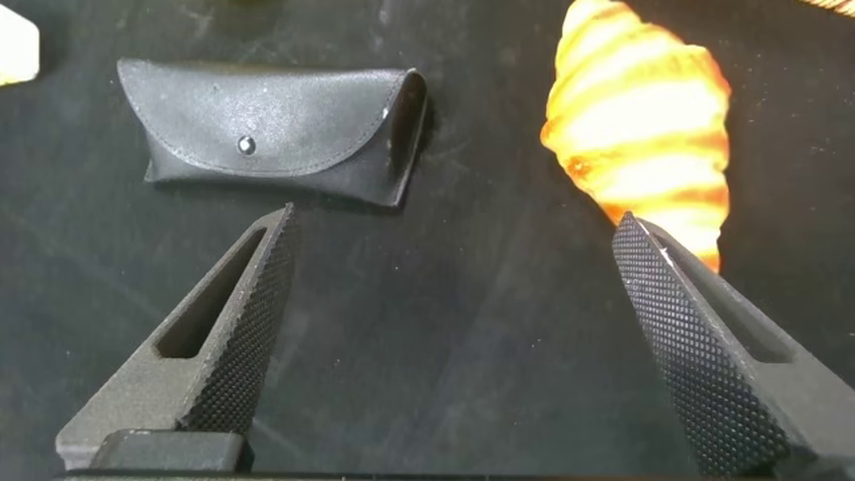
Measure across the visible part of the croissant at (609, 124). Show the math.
True size ~ 8.2 cm
Edge pixels: (546, 113), (728, 147)
Size in the image = sqrt((728 - 546)**2 + (147 - 113)**2) = 185 px
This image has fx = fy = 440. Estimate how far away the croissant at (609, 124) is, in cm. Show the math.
Depth = focal length * true size / size in the image = 440 * 8.2 / 185 = 19.5 cm
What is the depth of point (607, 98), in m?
0.189
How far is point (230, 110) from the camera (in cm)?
23.4
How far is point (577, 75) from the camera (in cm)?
20.1
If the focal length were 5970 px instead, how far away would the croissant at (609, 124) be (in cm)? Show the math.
Depth = focal length * true size / size in the image = 5970 * 8.2 / 185 = 264.6 cm
